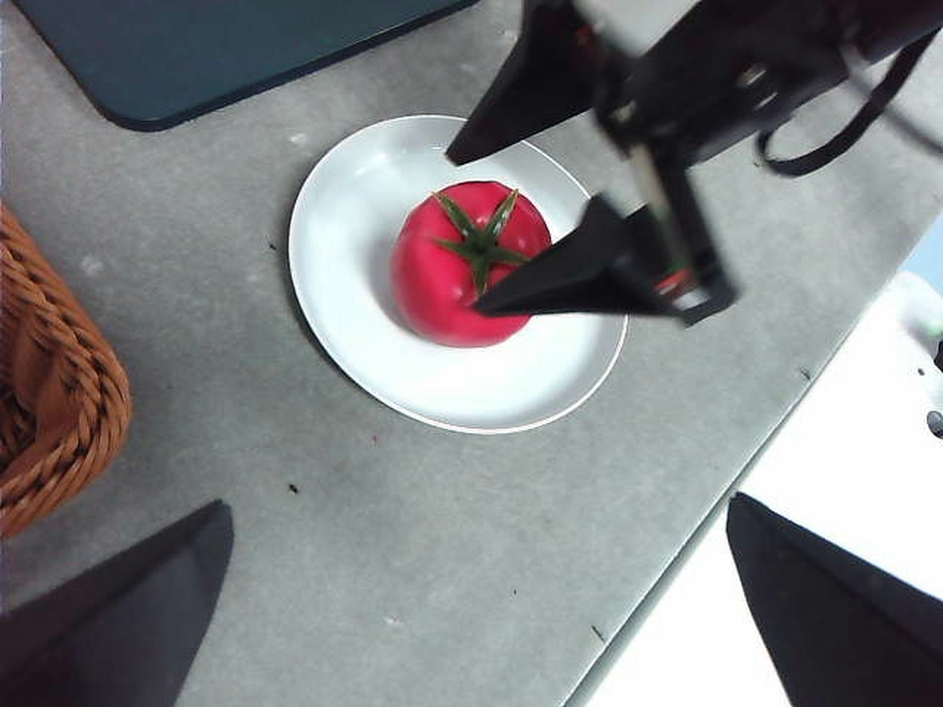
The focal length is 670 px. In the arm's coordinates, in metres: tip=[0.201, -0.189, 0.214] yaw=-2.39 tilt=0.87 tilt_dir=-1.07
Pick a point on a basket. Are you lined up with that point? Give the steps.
Basket: at (64, 382)
Going straight down, the gripper lands at: (358, 622)
Gap right in the picture ≈ -0.115 m
Gap up in the picture ≈ 0.069 m
Picture right, in the arm's axes = (cos(yaw), sin(yaw)) = (cos(-2.39), sin(-2.39)) = (-0.731, -0.683)
Picture up, in the arm's axes = (-sin(yaw), cos(yaw)) = (0.683, -0.731)
Move = gap right × picture right + gap up × picture up = -0.115 × (-0.731, -0.683) + 0.069 × (0.683, -0.731) = (0.131, 0.028) m
Goal = tip + move = (0.201, -0.189) + (0.131, 0.028) = (0.332, -0.161) m
Length of the move = √(0.131² + 0.028²) = 0.134 m
Lined up (within 0.02 m)? 0.134 ≥ 0.02, so no
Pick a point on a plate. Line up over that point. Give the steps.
Plate: at (519, 383)
Going straight down, the gripper lands at: (358, 622)
Gap right in the picture ≈ 0.075 m
Gap up in the picture ≈ 0.119 m
Picture right, in the arm's axes = (cos(yaw), sin(yaw)) = (cos(-2.39), sin(-2.39)) = (-0.731, -0.683)
Picture up, in the arm's axes = (-sin(yaw), cos(yaw)) = (0.683, -0.731)
Move = gap right × picture right + gap up × picture up = 0.075 × (-0.731, -0.683) + 0.119 × (0.683, -0.731) = (0.026, -0.138) m
Goal = tip + move = (0.201, -0.189) + (0.026, -0.138) = (0.227, -0.327) m
Length of the move = √(0.026² + (-0.138)²) = 0.140 m
Lined up to begin with (within 0.02 m)? 0.140 ≥ 0.02, so no
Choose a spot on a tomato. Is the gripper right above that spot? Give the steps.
Tomato: at (473, 231)
Going straight down, the gripper lands at: (358, 622)
Gap right in the picture ≈ 0.033 m
Gap up in the picture ≈ 0.164 m
Picture right, in the arm's axes = (cos(yaw), sin(yaw)) = (cos(-2.39), sin(-2.39)) = (-0.731, -0.683)
Picture up, in the arm's axes = (-sin(yaw), cos(yaw)) = (0.683, -0.731)
Move = gap right × picture right + gap up × picture up = 0.033 × (-0.731, -0.683) + 0.164 × (0.683, -0.731) = (0.088, -0.142) m
Goal = tip + move = (0.201, -0.189) + (0.088, -0.142) = (0.289, -0.331) m
Length of the move = √(0.088² + (-0.142)²) = 0.167 m
Lined up (within 0.02 m)? 0.167 ≥ 0.02, so no
